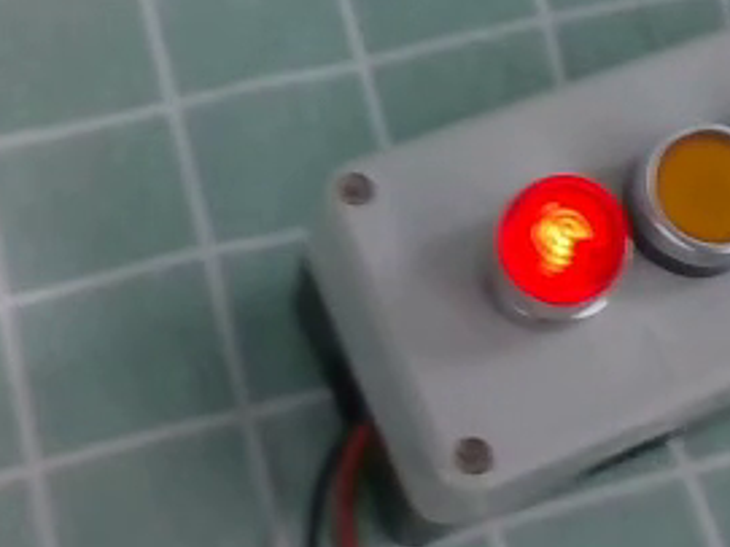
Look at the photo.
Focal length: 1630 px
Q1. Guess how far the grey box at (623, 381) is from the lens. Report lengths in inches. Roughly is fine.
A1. About 12 in.

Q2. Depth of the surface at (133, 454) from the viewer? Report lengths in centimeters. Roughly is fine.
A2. The surface at (133, 454) sits about 36 cm away.

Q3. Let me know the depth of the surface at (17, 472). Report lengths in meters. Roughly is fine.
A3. Estimated at 0.36 m.

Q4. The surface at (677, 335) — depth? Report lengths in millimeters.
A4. I'd say 314 mm.

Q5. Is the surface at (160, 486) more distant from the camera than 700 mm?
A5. No

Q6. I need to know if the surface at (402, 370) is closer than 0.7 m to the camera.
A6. Yes

